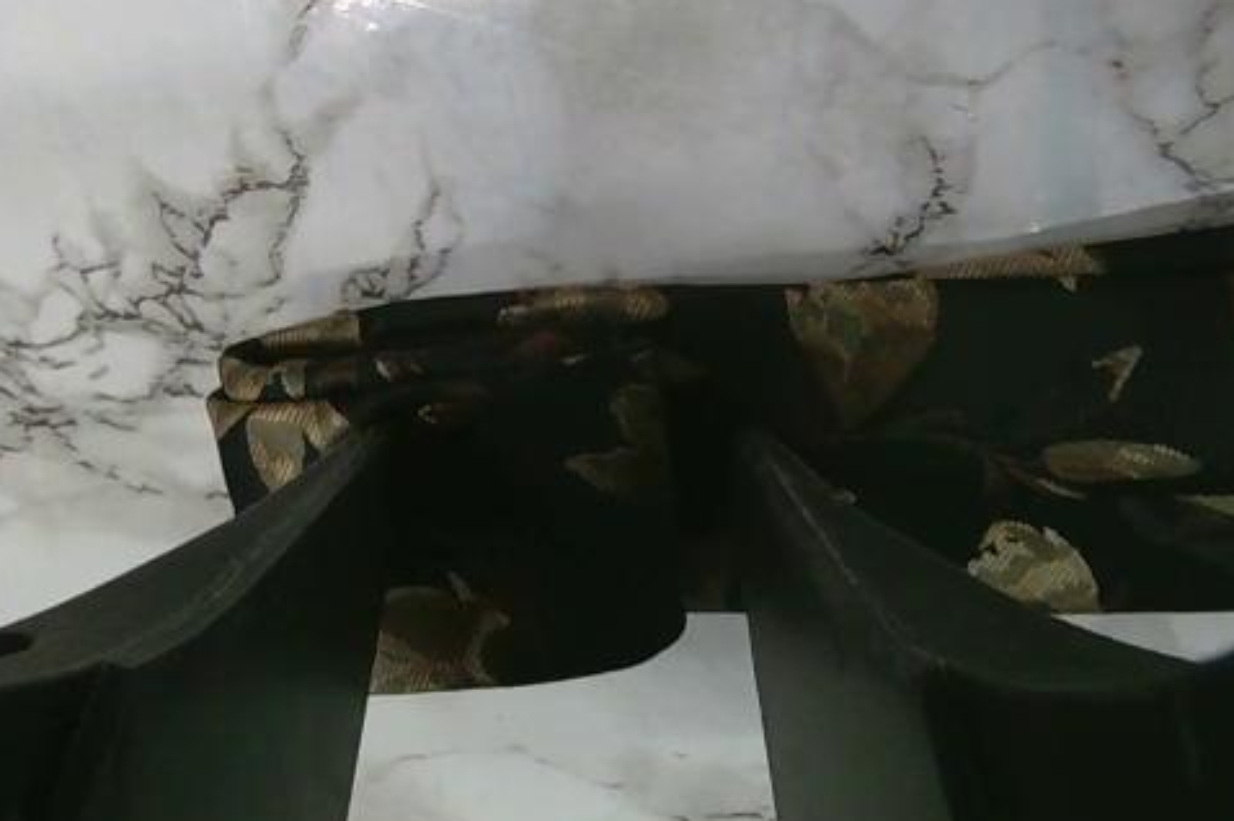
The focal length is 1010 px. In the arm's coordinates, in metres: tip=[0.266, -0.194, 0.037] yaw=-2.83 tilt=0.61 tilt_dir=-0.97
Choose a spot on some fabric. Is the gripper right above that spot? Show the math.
Fabric: at (1155, 424)
Going straight down, the gripper lands at: (559, 459)
Error right in the image ≈ 0.082 m
Error up in the image ≈ 0.009 m
Image right, in the arm's axes = (cos(yaw), sin(yaw)) = (cos(-2.83), sin(-2.83)) = (-0.952, -0.307)
Image up, in the arm's axes = (-sin(yaw), cos(yaw)) = (0.307, -0.952)
Move = error right × image right + error up × image up = 0.082 × (-0.952, -0.307) + 0.009 × (0.307, -0.952) = (-0.075, -0.034) m
New position = tip + move = (0.266, -0.194) + (-0.075, -0.034) = (0.191, -0.228) m
Length of the move = √((-0.075)² + (-0.034)²) = 0.082 m
Lined up (within 0.02 m)? 0.082 ≥ 0.02, so no
